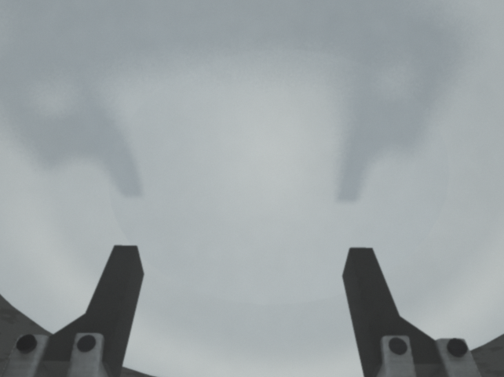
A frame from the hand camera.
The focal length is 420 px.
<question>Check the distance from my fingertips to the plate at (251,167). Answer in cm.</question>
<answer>That's about 3.2 cm.</answer>
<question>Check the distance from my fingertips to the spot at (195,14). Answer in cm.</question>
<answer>That's about 7.6 cm.</answer>
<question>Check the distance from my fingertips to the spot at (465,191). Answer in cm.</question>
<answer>That's about 7.9 cm.</answer>
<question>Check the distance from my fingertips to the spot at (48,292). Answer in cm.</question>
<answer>That's about 8.2 cm.</answer>
